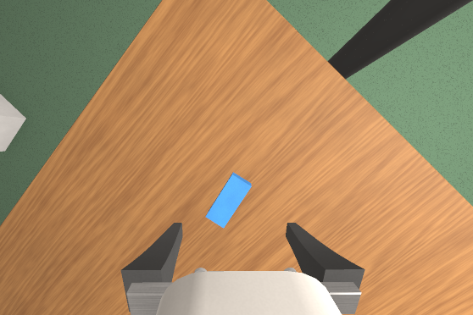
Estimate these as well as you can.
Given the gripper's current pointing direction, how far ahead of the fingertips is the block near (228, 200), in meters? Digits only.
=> 0.069
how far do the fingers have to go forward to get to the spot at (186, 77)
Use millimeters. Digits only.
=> 110
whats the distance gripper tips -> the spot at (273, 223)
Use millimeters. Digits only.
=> 99
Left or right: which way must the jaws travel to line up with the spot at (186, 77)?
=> left
